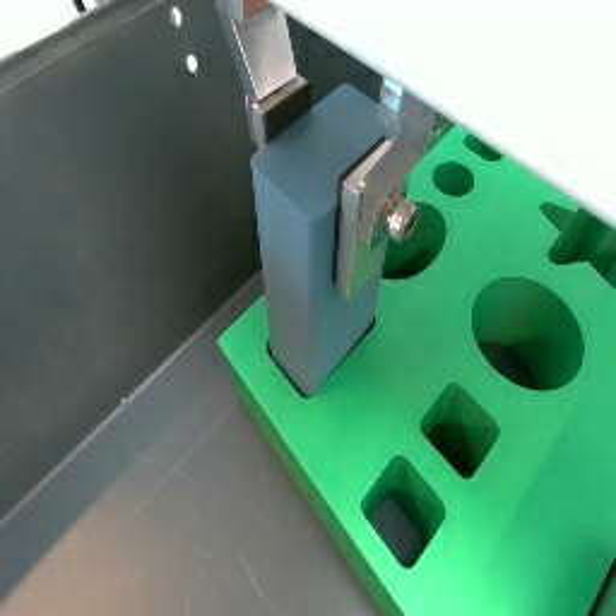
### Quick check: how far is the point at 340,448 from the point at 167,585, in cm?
It's about 11.2 centimeters.

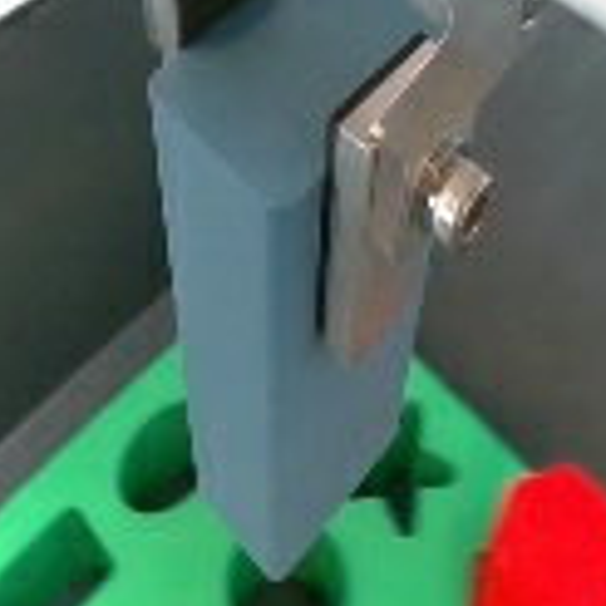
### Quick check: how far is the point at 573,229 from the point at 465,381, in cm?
It's about 8.1 centimeters.

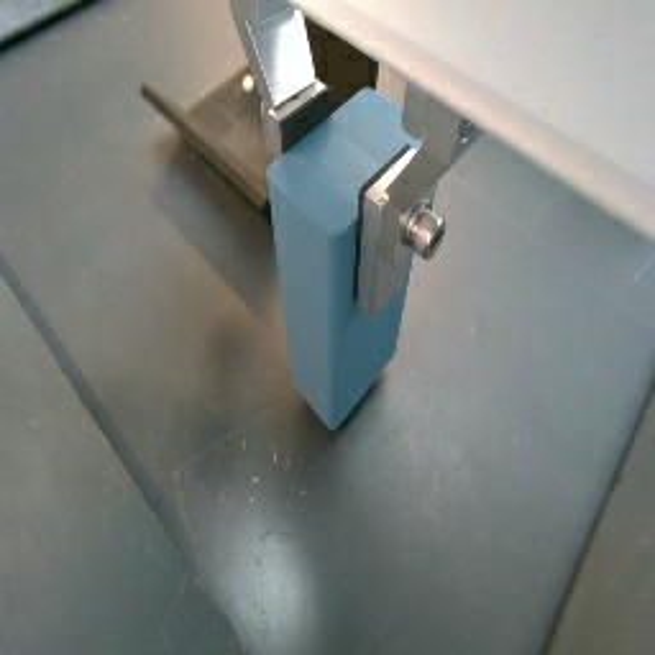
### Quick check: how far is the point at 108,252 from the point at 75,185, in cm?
It's about 5.8 centimeters.

